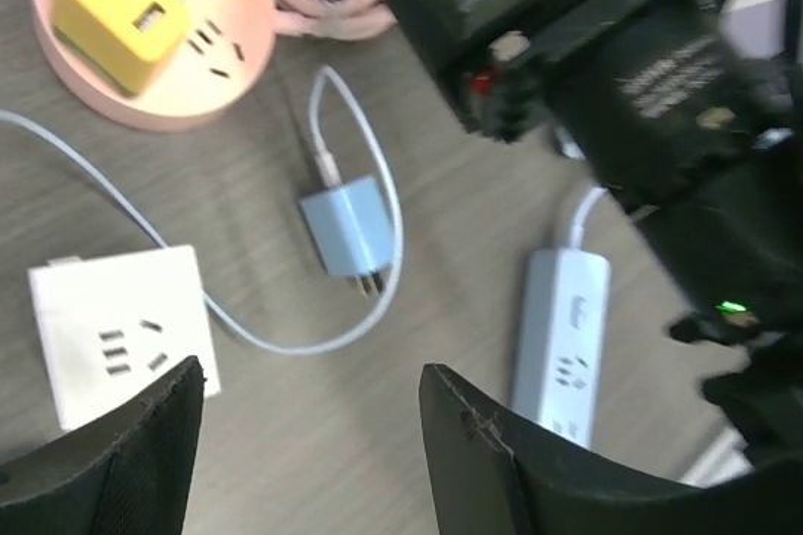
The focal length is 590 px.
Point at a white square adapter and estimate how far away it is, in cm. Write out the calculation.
Pixel: (122, 317)
Endpoints: (43, 350), (207, 316)
Size in the image = sqrt((207 - 43)^2 + (350 - 316)^2) = 167 px
True size: about 5.8 cm
Depth = focal length * true size / size in the image = 590 * 5.8 / 167 = 20.5 cm
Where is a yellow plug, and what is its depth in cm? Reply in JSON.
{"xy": [115, 9], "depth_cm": 19.4}
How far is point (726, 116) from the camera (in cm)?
17.5
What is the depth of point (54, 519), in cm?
6.5
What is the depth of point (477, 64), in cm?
20.8
